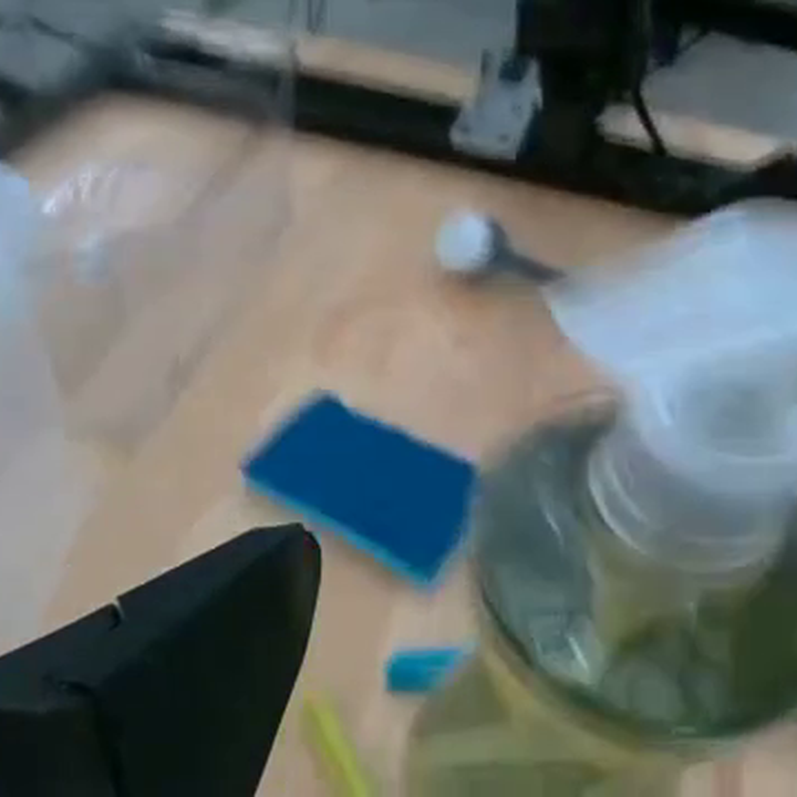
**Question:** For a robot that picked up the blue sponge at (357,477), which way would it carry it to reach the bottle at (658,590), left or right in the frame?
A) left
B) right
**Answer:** B

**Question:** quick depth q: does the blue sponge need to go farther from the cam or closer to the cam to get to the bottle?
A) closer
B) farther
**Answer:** A

